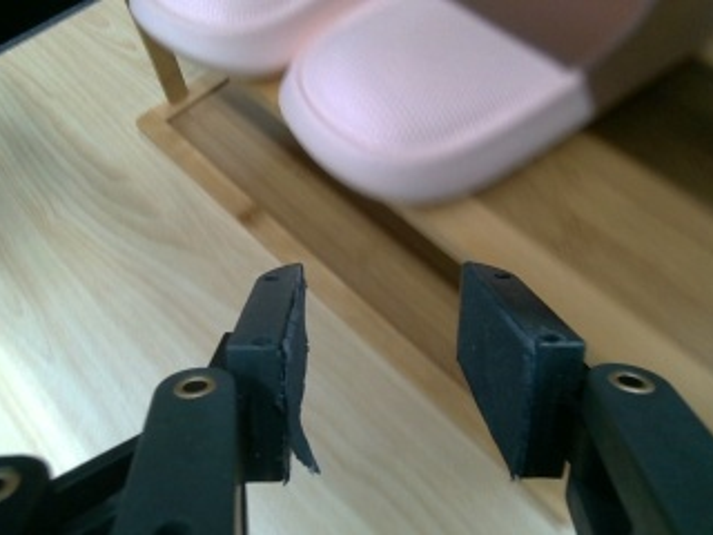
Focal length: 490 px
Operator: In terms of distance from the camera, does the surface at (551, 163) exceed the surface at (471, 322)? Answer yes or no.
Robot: Yes.
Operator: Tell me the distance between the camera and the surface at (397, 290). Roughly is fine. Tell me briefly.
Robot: Around 0.37 m.
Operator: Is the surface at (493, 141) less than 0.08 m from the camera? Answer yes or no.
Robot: No.
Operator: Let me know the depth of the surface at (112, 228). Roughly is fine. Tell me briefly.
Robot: Around 0.40 m.
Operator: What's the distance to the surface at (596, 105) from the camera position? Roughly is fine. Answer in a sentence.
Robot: I'd estimate 0.20 m.
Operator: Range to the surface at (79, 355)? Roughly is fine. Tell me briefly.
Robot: 0.35 m.
